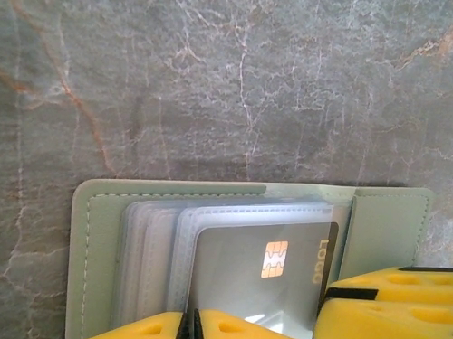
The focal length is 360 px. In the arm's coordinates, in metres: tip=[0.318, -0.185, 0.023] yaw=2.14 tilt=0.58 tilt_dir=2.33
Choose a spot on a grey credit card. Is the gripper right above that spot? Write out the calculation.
Grey credit card: pixel (252, 267)
Where the gripper would land: (163, 298)
Offset right in the picture ≈ 0.024 m
Offset up in the picture ≈ 0.008 m
Picture right, in the arm's axes = (cos(yaw), sin(yaw)) = (cos(2.14), sin(2.14)) = (-0.539, 0.842)
Picture up, in the arm's axes = (-sin(yaw), cos(yaw)) = (-0.842, -0.539)
Move = offset right · picture right + offset up · picture up = 0.024 · (-0.539, 0.842) + 0.008 · (-0.842, -0.539) = (-0.020, 0.016) m
Target = tip + move = (0.318, -0.185) + (-0.020, 0.016) = (0.298, -0.169) m
Length of the move = √((-0.020)² + 0.016²) = 0.026 m
Lined up (within 0.02 m)? 0.026 ≥ 0.02, so no
